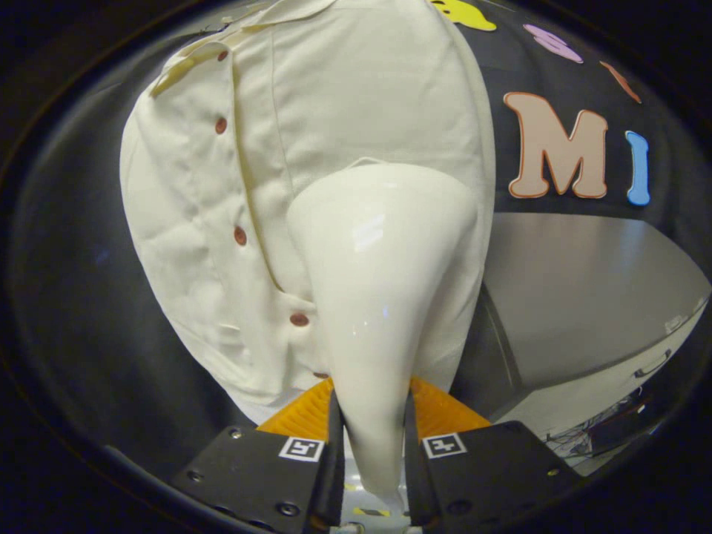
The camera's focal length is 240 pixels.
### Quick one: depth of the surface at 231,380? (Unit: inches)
9.0 inches

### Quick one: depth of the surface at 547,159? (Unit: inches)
13.6 inches

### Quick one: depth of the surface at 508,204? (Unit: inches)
17.4 inches

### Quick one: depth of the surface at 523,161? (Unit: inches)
14.6 inches

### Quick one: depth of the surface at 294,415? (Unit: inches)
3.4 inches

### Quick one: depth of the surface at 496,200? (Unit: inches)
17.5 inches

